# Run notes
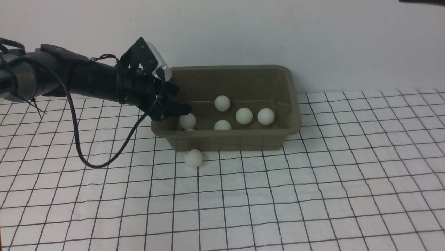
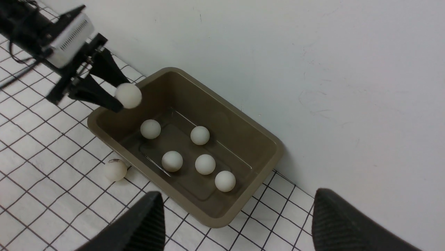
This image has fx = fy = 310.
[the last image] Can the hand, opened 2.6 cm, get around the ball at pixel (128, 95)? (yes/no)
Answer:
No
